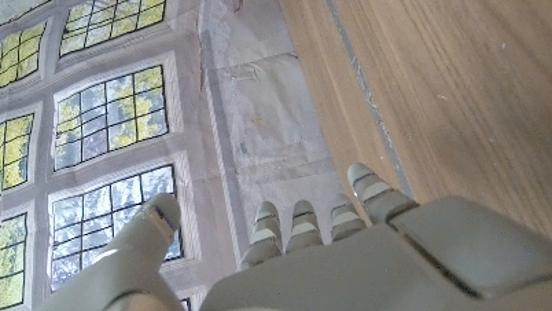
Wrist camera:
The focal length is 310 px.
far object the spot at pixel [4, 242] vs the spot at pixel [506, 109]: spot at pixel [4, 242]
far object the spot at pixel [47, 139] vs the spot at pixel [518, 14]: spot at pixel [47, 139]
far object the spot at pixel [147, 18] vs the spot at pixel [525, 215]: spot at pixel [147, 18]
